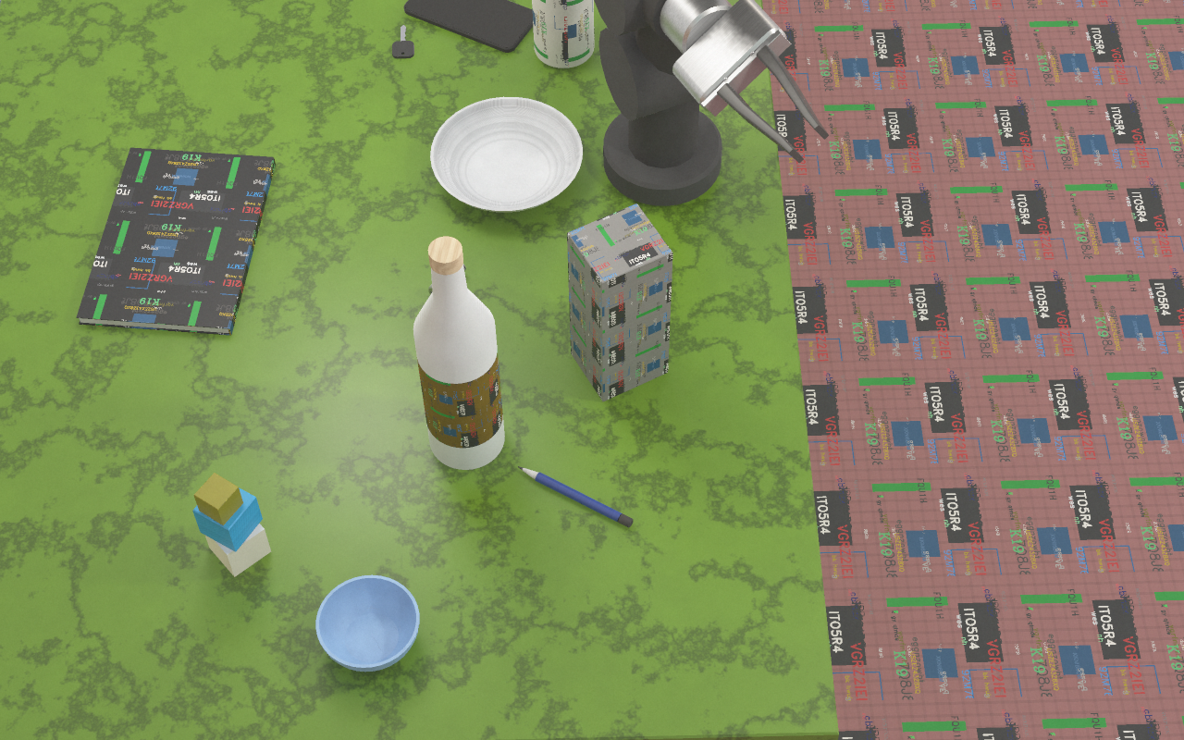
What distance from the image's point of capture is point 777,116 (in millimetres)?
3237

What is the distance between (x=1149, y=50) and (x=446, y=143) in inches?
67.91

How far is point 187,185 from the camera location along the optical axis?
6.757 feet

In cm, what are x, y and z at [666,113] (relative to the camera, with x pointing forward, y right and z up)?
(196.6, 7.8, 27.1)

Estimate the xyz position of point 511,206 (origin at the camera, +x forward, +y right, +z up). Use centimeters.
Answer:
(204.0, -8.7, 17.9)

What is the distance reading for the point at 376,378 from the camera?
1921 mm

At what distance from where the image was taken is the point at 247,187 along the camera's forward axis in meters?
2.057

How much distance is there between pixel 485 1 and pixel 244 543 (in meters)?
0.789

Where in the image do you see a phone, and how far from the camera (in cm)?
[477,19], 221.0 cm

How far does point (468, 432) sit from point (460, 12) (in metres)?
0.640

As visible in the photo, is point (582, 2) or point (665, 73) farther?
point (582, 2)

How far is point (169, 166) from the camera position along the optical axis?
6.812 feet

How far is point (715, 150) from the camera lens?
6.732 ft

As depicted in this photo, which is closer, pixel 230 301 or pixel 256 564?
pixel 256 564

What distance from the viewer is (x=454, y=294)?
1.662m

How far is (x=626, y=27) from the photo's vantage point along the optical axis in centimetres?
182.1

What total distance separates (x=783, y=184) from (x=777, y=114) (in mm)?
161

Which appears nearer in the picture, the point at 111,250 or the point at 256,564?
the point at 256,564
